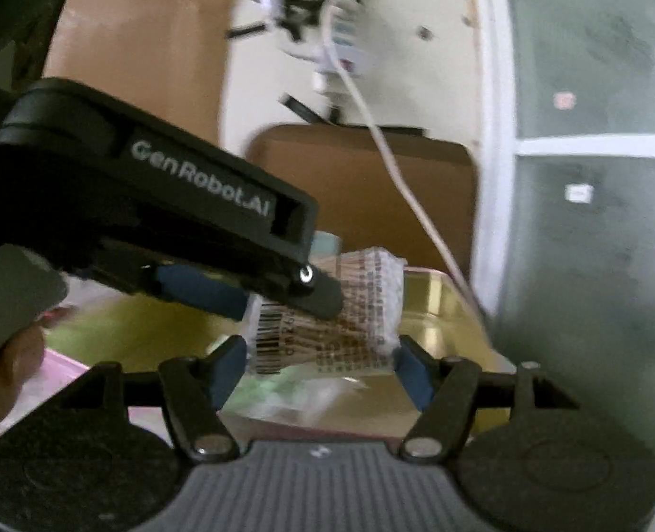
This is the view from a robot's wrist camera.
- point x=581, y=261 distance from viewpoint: 12.8 inches.
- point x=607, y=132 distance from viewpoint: 10.4 inches.
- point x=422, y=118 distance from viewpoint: 19.9 inches.
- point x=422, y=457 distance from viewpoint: 2.1 inches.
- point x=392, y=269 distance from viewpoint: 6.2 inches.
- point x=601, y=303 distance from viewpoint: 11.3 inches.
